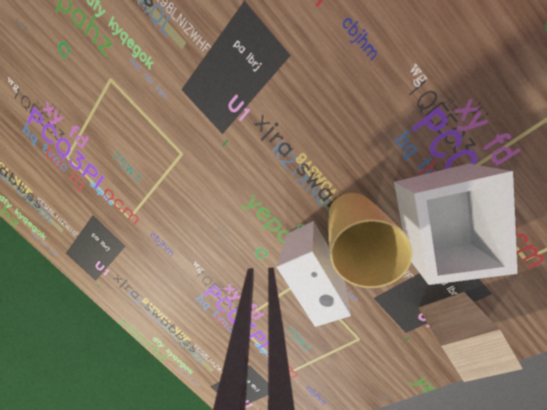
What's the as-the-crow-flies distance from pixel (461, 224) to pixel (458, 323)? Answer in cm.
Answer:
9.5cm
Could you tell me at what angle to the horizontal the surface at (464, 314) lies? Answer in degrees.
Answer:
90°
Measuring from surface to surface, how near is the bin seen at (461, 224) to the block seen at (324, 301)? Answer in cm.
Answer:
6.9cm
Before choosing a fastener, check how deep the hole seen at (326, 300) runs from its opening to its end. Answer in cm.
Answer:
0.9cm
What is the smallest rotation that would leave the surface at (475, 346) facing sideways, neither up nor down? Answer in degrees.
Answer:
90°
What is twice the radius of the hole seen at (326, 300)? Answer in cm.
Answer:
1.3cm
